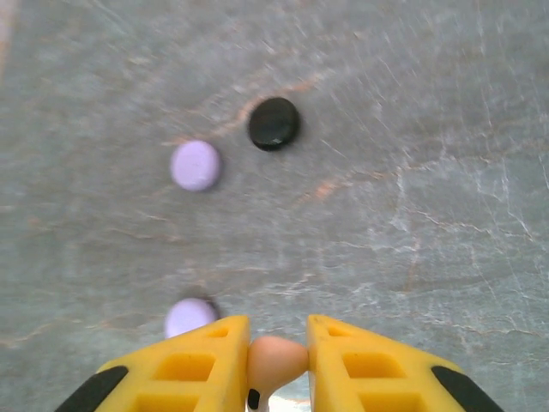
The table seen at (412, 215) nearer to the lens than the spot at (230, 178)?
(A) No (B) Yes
(B) Yes
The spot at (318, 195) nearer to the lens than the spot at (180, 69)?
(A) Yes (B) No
(A) Yes
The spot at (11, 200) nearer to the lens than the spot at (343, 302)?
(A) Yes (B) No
(B) No
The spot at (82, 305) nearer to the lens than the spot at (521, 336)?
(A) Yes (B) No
(B) No
